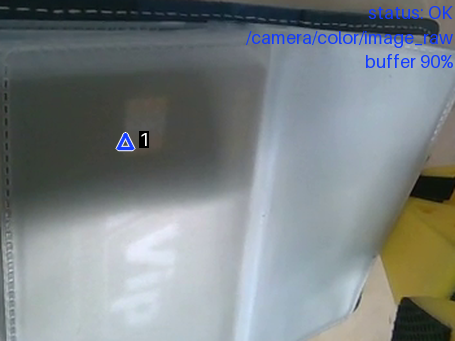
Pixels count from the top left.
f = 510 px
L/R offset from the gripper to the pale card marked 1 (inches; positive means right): -0.5
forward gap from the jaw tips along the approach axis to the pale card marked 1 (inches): 0.6
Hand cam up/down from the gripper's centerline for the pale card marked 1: up
